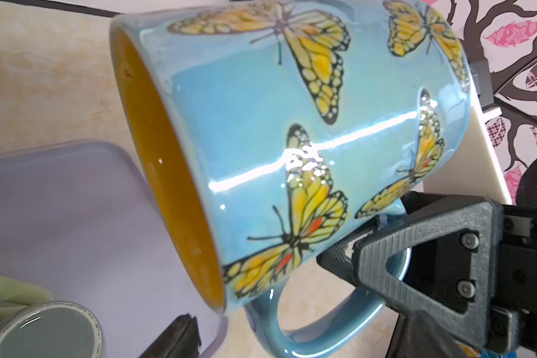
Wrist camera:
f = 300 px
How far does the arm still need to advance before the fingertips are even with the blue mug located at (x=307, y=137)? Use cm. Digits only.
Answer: 1.1
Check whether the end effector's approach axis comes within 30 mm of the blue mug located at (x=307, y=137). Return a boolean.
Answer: False
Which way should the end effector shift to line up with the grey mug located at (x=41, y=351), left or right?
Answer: left
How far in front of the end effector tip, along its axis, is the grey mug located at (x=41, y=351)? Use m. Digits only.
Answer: 0.044
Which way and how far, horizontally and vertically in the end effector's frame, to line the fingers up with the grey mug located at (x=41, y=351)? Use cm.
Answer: 14.5 left; 7.8 down
